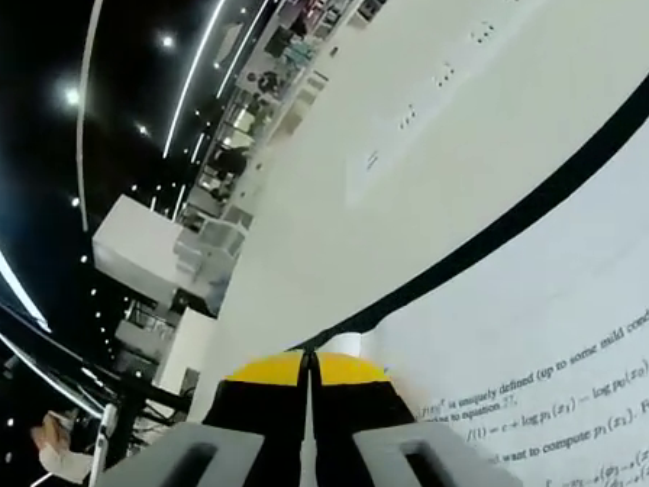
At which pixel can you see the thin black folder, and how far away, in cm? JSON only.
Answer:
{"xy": [509, 228], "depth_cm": 8.1}

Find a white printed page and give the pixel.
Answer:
(610, 342)

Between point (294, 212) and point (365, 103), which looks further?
point (294, 212)

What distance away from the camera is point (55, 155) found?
225.1cm

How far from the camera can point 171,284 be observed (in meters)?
3.890

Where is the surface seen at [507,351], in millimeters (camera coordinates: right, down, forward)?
(46, 27, 63)

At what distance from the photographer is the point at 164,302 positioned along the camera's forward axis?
13.804 ft

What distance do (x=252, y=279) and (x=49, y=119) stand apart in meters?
3.200

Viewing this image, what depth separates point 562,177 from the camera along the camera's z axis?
67 millimetres

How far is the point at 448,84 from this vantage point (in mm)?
149

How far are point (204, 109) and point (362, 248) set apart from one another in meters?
5.482

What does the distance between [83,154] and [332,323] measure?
400.8 cm

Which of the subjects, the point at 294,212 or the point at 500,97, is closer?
the point at 500,97

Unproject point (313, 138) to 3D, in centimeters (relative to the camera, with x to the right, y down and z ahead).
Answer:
(-1.6, -16.5, 46.3)

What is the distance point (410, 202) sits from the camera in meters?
0.142

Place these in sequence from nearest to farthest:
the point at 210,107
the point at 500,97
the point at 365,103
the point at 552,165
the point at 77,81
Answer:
the point at 552,165 < the point at 500,97 < the point at 365,103 < the point at 77,81 < the point at 210,107

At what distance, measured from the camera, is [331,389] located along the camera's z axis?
0.082 metres

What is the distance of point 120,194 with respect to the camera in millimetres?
4074

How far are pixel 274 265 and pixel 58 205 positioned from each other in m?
4.047
